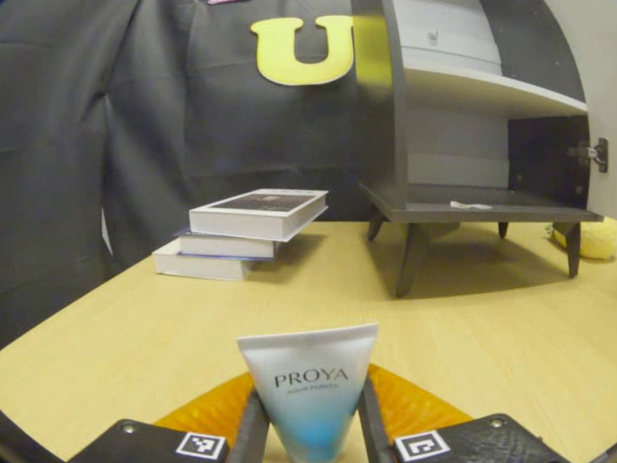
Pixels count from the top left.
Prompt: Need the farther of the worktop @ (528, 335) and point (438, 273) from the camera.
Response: point (438, 273)

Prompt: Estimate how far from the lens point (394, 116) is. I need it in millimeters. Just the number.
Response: 290

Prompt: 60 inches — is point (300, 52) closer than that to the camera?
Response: yep

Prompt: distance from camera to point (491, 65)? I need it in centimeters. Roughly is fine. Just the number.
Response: 49

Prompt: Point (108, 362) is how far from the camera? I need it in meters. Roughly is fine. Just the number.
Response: 0.22

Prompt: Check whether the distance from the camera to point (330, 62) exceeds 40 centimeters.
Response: yep

